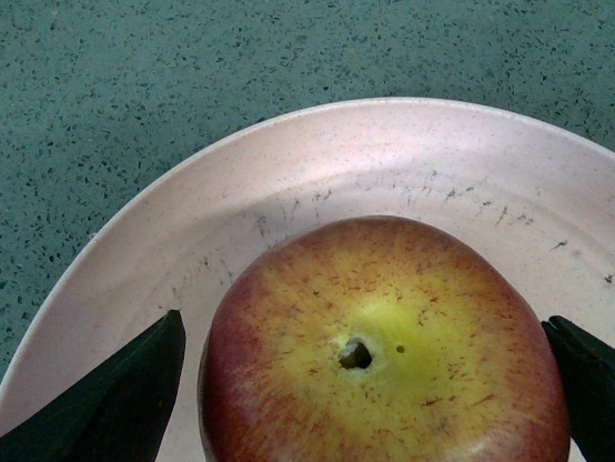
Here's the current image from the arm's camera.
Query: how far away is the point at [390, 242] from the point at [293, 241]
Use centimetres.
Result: About 1.9cm.
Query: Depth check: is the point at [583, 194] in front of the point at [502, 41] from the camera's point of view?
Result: Yep.
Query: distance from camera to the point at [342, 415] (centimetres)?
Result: About 6.7cm.
